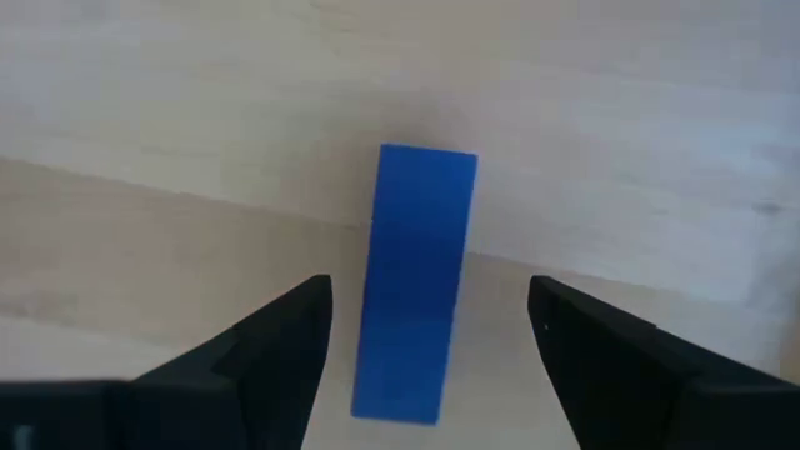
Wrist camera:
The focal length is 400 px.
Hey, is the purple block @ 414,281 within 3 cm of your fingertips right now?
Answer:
Yes
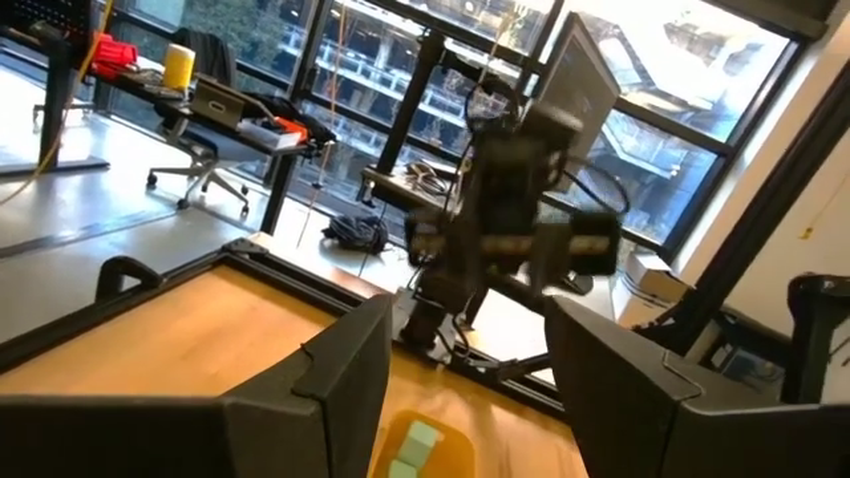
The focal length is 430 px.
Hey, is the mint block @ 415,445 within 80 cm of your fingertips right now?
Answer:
Yes
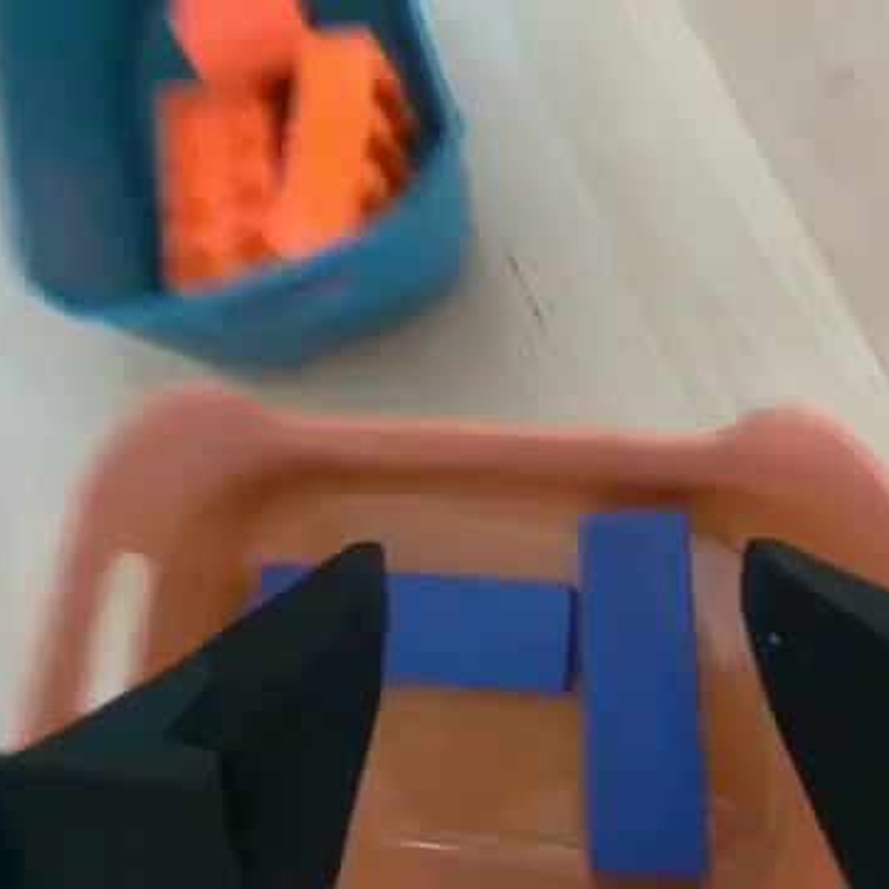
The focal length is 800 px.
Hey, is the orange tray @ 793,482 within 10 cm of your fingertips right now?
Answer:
Yes
